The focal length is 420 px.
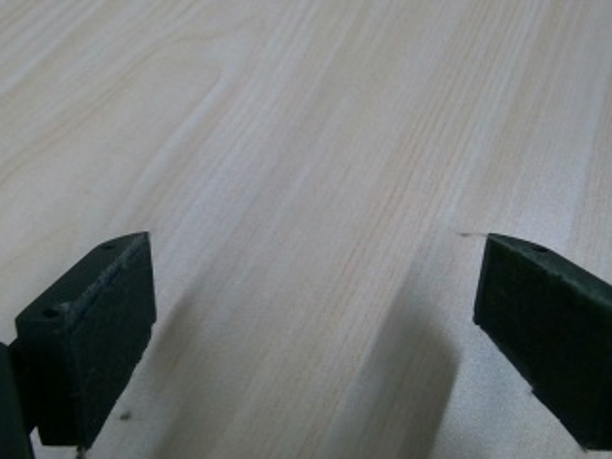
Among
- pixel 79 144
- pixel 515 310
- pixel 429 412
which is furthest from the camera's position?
pixel 79 144

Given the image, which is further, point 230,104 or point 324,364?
point 230,104

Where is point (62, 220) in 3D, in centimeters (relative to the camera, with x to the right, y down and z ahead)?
(-7.2, -0.3, 11.8)

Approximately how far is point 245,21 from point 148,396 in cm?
13.5

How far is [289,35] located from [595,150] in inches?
4.49

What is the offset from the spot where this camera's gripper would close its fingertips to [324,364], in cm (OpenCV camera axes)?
(0.2, 2.7, -0.6)

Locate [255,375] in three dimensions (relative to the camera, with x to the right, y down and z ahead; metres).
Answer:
(-0.013, 0.037, 0.106)

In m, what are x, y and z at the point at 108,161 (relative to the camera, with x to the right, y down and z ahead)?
(-0.063, -0.022, 0.128)

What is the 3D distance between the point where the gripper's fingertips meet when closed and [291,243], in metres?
0.010

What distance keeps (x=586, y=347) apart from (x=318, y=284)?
0.063 meters

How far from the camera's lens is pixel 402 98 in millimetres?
148

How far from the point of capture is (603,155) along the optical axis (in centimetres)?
14.4

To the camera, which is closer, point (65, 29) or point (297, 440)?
point (297, 440)

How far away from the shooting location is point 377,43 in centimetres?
15.8

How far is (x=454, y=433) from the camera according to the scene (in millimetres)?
104

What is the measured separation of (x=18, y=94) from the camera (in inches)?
5.34

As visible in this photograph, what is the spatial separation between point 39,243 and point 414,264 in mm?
108

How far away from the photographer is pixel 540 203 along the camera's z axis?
0.440 ft

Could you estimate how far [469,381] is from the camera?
110 millimetres

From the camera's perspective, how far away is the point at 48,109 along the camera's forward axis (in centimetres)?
13.4

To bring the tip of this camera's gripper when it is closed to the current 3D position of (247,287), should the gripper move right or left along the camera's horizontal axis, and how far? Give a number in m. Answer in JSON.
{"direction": "left", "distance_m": 0.019}

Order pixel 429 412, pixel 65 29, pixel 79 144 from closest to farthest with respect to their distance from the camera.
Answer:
pixel 429 412 → pixel 79 144 → pixel 65 29

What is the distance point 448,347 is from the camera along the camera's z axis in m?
0.113

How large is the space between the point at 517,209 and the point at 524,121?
0.036 meters

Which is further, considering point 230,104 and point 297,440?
point 230,104

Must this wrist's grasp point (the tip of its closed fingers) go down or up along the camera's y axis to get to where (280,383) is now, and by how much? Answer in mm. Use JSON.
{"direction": "down", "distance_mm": 32}

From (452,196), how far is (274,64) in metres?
0.078
